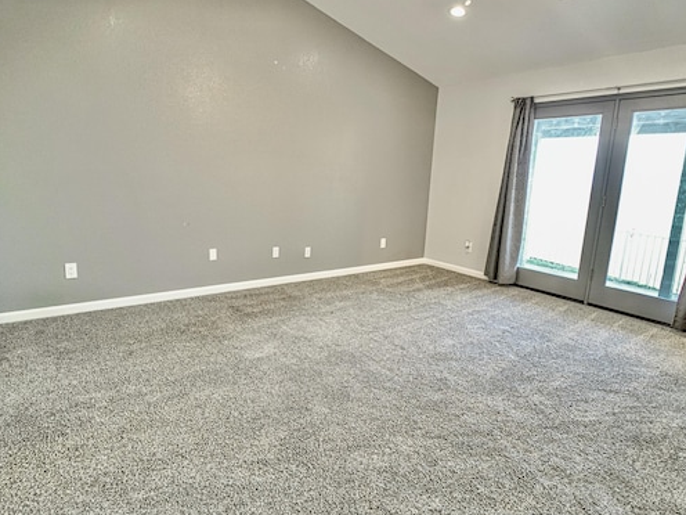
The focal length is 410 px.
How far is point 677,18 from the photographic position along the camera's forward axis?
3.12 meters

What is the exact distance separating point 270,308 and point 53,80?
251cm

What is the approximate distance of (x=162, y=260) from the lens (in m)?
3.83

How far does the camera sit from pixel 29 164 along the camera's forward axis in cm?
313

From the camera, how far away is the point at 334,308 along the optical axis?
390 cm

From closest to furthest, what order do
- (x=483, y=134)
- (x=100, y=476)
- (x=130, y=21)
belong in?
(x=100, y=476), (x=130, y=21), (x=483, y=134)

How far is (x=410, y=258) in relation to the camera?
18.8 ft

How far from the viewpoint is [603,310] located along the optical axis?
4.09 meters

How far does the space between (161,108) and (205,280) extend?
164 cm

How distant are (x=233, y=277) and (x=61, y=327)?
1.55 m

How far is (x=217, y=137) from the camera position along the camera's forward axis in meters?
3.89

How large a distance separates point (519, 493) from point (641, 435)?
92 cm

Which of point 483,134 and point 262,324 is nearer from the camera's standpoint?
point 262,324

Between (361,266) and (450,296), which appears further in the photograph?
(361,266)

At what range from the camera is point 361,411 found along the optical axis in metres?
2.25

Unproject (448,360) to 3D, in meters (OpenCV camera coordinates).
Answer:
(0.74, 0.72, 2.91)

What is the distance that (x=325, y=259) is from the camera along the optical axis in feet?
16.1

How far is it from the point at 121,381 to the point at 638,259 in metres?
4.36

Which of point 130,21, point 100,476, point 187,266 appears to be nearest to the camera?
point 100,476

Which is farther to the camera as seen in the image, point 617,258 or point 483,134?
point 483,134

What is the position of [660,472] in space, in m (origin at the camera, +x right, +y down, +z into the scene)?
(1.41, 0.96, 1.89)

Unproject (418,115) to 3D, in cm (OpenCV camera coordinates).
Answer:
(97, -184, 532)

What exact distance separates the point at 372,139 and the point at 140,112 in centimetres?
260
